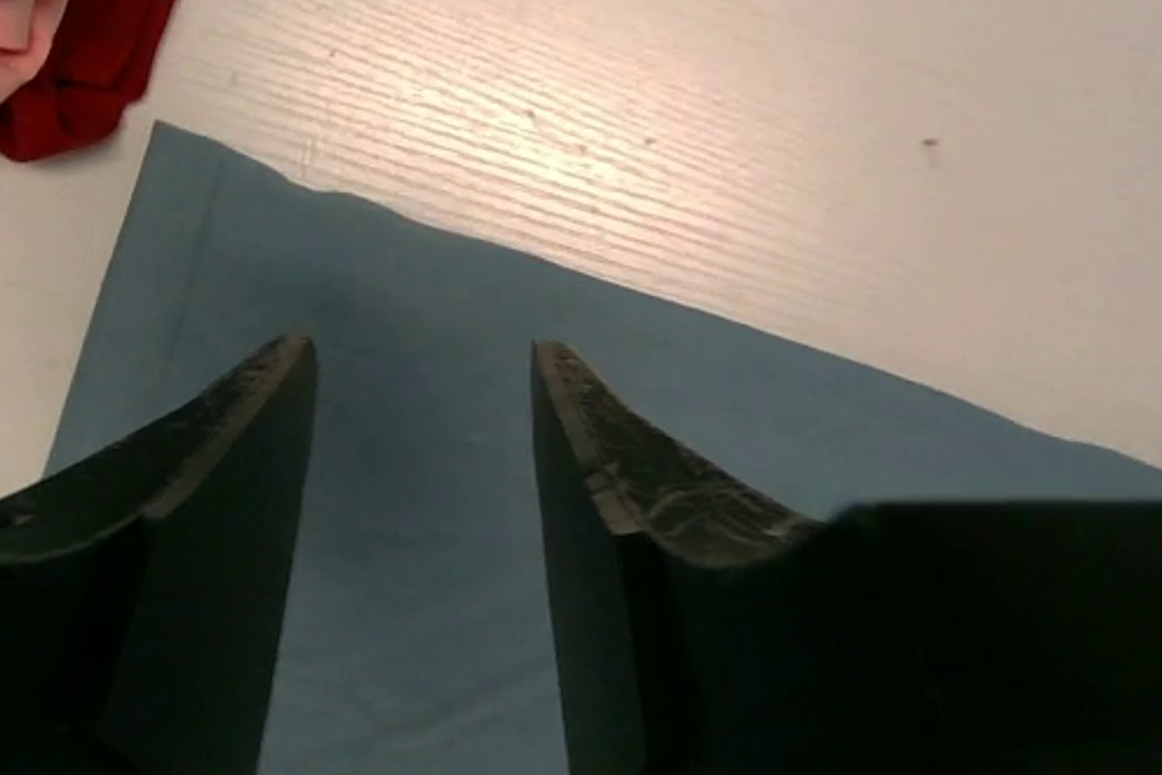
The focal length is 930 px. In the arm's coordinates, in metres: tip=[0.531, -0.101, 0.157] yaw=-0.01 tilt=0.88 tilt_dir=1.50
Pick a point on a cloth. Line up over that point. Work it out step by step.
Cloth: pixel (414, 701)
Spot straight below the gripper: (406, 307)
Offset right in the image ≈ 0.002 m
Offset up in the image ≈ -0.126 m
Image right, in the arm's axes = (cos(yaw), sin(yaw)) = (cos(-0.01), sin(-0.01)) = (1.000, -0.010)
Image up, in the arm's axes = (-sin(yaw), cos(yaw)) = (0.010, 1.000)
Move = offset right · image right + offset up · image up = 0.002 · (1.000, -0.010) + (-0.126) · (0.010, 1.000) = (0.001, -0.126) m
Target = tip + move = (0.531, -0.101) + (0.001, -0.126) = (0.532, -0.227) m
Length of the move = √(0.001² + (-0.126)²) = 0.126 m
Lined up already (within 0.02 m)? 0.126 ≥ 0.02, so no
